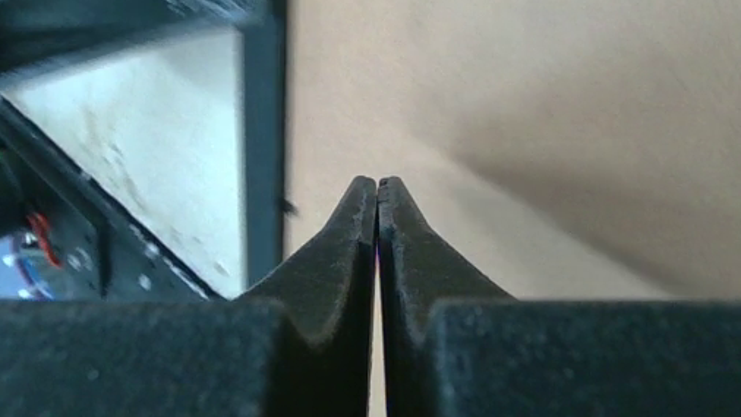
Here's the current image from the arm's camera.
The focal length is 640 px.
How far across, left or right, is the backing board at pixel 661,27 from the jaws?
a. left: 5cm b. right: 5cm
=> b
